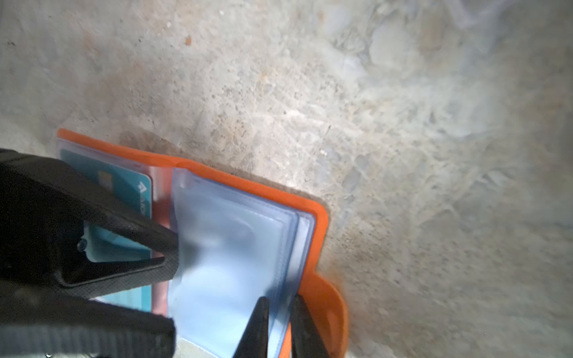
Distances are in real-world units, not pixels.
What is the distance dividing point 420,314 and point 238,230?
8.2 cm

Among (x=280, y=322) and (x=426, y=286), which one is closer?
(x=426, y=286)

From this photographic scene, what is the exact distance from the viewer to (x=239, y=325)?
105 millimetres

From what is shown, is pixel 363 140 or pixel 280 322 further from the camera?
pixel 280 322

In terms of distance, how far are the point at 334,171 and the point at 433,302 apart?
6.0 cm

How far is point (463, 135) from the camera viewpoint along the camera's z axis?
0.207ft

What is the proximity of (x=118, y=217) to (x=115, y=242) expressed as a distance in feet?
0.113

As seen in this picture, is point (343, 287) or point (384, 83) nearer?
point (384, 83)

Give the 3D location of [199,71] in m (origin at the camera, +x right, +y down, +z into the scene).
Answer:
(-0.035, -0.051, 0.090)

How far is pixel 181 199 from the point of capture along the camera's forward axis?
10.1 cm

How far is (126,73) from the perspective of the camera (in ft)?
0.342

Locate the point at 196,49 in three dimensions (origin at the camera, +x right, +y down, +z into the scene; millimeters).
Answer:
(-35, -59, 88)

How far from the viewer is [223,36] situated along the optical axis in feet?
0.270

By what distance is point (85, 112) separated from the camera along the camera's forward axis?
122mm

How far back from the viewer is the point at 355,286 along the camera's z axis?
0.283 feet

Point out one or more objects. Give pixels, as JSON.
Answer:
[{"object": "clear sleeves", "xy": [223, 248]}]

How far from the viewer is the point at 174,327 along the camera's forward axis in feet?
0.209

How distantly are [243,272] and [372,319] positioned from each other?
6.1 cm
